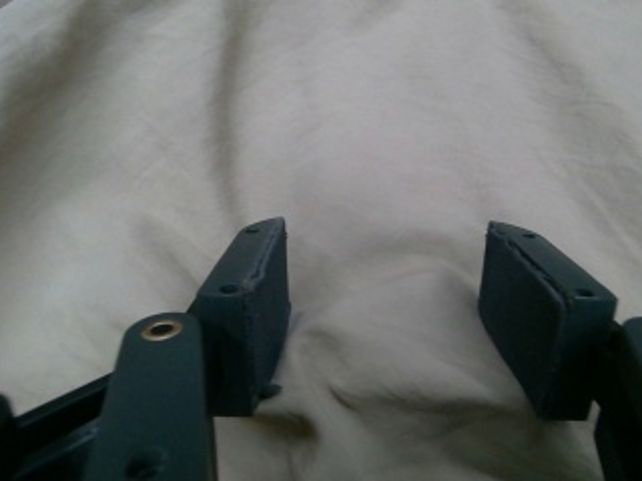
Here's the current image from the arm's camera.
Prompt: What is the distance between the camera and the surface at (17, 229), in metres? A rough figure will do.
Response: 0.17 metres

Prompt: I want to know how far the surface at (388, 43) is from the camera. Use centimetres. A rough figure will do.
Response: 18 centimetres

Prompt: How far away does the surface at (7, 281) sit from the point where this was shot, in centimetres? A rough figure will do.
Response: 16 centimetres

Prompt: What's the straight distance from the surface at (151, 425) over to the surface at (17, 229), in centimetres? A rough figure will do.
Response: 15 centimetres

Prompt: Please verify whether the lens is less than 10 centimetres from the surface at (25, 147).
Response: no

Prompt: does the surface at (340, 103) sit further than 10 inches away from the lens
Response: no

